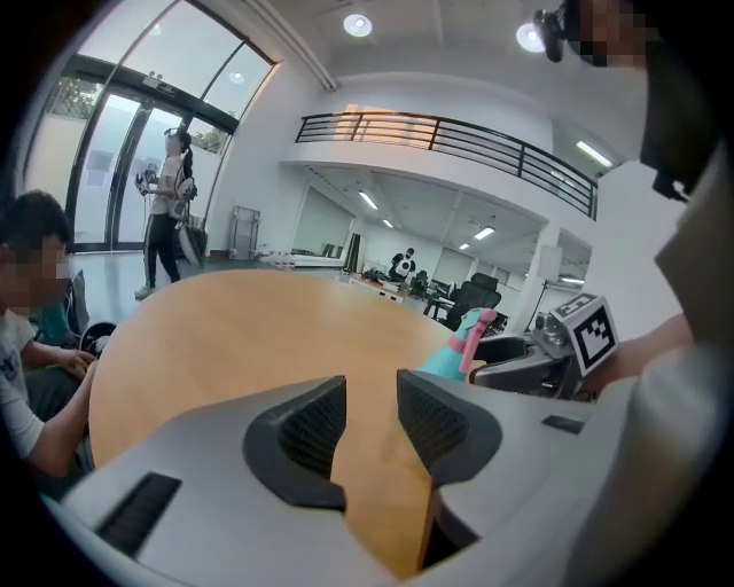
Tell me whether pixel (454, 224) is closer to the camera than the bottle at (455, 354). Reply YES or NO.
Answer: NO
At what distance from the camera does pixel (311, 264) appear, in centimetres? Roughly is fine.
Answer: ~575 centimetres
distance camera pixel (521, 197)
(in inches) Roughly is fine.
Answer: ~72 inches
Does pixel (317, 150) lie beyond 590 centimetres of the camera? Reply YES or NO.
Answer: NO
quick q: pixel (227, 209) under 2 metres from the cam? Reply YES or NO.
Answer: NO
